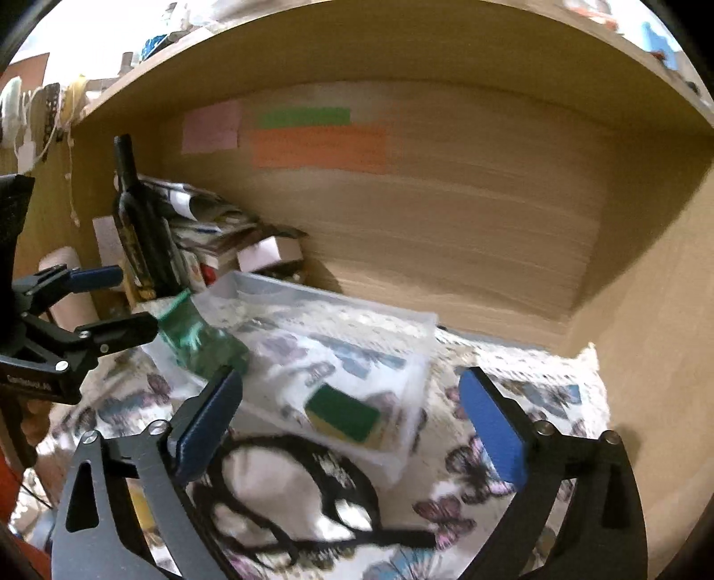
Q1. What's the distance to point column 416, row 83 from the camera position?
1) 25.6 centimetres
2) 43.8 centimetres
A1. 1

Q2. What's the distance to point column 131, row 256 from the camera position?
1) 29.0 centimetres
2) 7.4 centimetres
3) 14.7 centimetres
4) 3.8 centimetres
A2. 1

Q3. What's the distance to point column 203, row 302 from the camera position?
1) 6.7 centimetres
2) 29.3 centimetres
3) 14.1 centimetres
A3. 2

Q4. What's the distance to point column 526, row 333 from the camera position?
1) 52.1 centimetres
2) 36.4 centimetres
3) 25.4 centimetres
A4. 2

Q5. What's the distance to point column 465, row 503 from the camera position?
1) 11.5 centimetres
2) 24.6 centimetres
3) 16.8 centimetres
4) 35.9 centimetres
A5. 3

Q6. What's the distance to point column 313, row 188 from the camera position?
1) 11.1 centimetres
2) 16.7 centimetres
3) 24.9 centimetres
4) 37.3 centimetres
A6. 4

